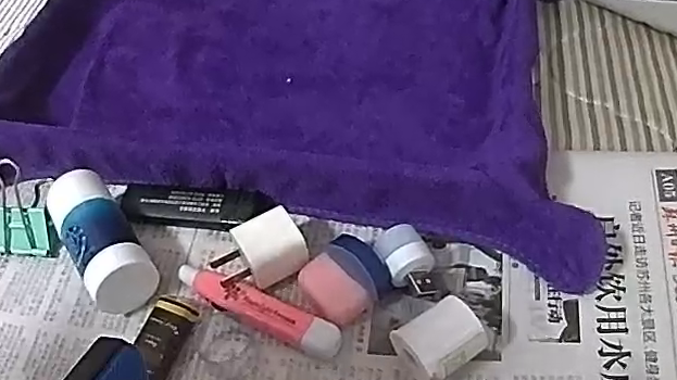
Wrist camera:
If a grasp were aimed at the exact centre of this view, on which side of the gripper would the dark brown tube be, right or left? Left
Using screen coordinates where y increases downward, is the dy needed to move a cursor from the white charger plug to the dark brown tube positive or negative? Positive
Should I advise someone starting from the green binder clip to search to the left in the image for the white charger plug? No
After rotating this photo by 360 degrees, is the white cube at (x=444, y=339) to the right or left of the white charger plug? Right
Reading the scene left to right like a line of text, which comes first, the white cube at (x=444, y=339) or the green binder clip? The green binder clip
